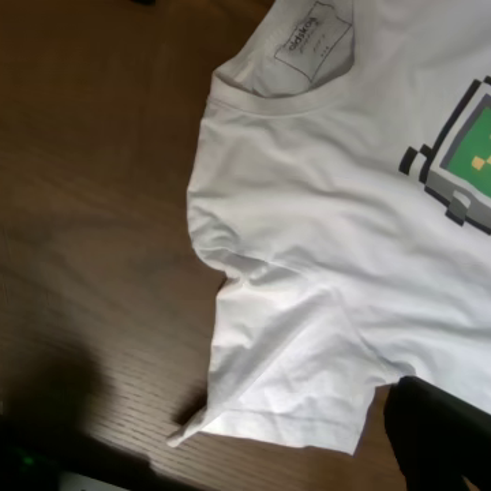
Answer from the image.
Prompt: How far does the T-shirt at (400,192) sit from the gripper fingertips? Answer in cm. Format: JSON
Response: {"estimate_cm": 31.9}

